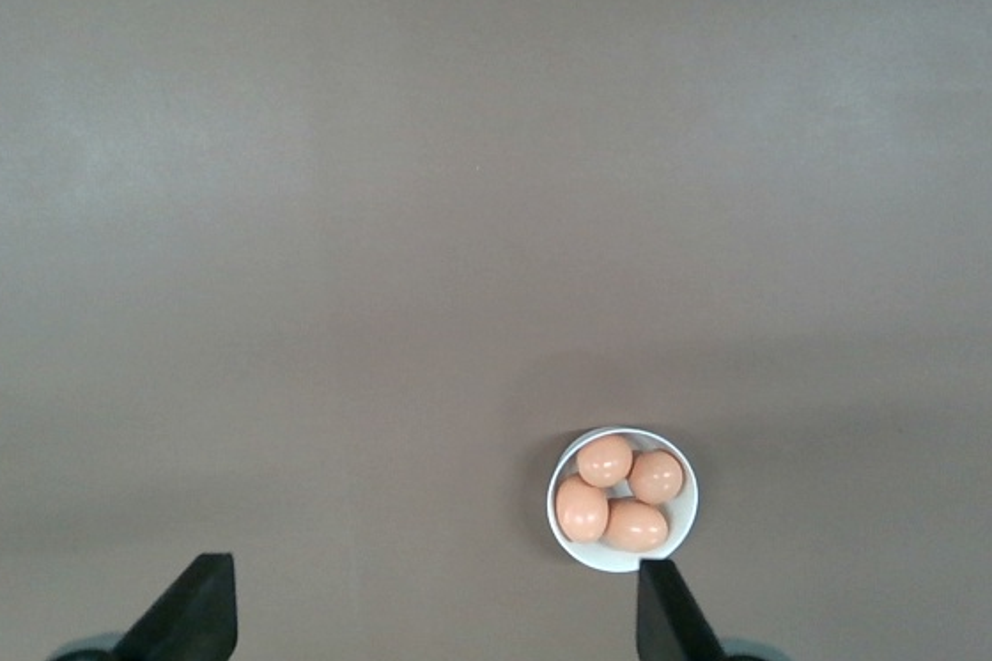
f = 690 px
Question: Determine the axial distance between the fingertips and the bowl at (624,502).
Answer: Approx. 36.5cm

Question: What direction, left or right, puts the gripper in line with the bowl at (624,502)?
Answer: Right

